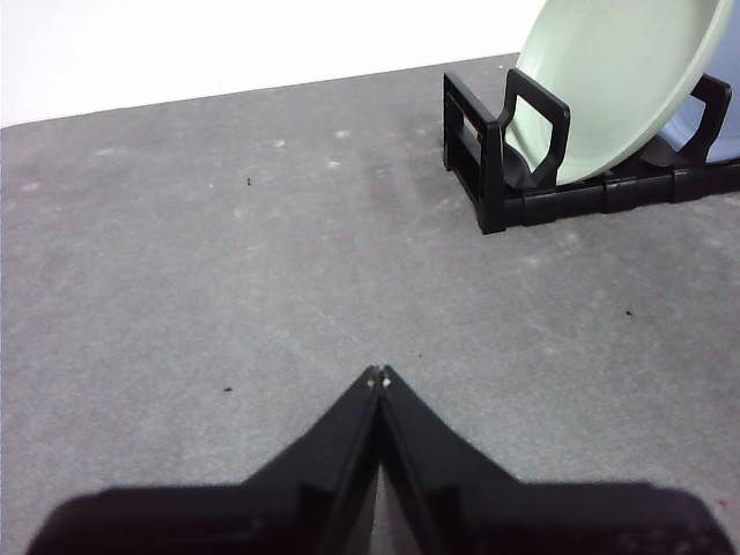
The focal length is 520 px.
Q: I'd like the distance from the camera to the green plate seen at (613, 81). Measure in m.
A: 0.367
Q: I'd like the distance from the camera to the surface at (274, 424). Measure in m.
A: 0.249
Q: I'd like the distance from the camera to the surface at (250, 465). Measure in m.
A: 0.233
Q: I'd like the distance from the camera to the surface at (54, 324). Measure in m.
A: 0.325
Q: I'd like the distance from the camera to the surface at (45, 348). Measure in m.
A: 0.307
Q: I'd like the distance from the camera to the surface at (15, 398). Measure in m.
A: 0.277
